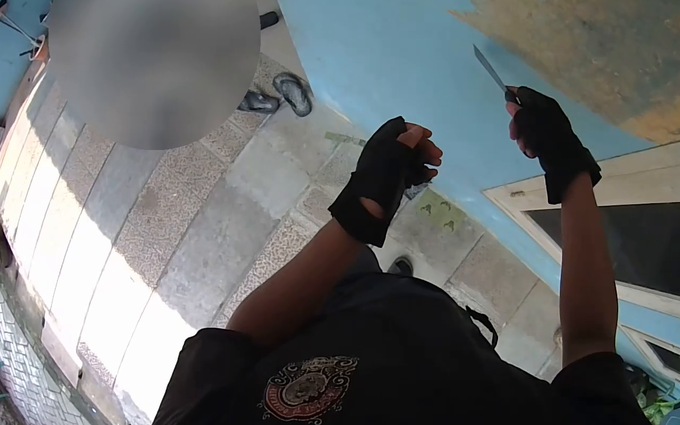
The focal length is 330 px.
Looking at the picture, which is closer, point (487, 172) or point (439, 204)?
point (487, 172)

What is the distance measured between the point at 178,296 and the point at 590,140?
1.810 meters

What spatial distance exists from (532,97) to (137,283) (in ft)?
6.334

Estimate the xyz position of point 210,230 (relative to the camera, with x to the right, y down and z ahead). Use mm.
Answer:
(-666, 83, 1588)

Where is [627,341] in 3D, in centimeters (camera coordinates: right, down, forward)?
(138.9, 61.1, 103.5)

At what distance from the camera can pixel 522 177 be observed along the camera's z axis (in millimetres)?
770

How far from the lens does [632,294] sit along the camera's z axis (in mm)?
666

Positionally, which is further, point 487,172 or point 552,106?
point 487,172

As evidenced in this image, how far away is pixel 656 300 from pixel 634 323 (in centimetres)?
42.0

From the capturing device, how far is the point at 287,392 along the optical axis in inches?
9.21

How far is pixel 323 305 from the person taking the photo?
0.424 meters

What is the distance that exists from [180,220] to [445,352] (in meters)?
1.459

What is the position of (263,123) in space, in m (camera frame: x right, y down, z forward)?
(-0.392, -0.450, 1.596)

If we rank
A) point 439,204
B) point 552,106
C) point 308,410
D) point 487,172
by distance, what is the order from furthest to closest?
1. point 439,204
2. point 487,172
3. point 552,106
4. point 308,410

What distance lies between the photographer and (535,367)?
1.283 m

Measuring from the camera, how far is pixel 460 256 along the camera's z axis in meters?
1.478

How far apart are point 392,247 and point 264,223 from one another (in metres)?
0.617

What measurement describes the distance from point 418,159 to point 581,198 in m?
0.220

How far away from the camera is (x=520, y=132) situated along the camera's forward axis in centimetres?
38.6

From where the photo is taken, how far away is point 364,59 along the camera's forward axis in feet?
2.665

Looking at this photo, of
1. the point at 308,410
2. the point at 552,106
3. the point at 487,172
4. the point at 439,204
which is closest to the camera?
the point at 308,410

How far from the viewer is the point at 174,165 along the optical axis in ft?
5.251
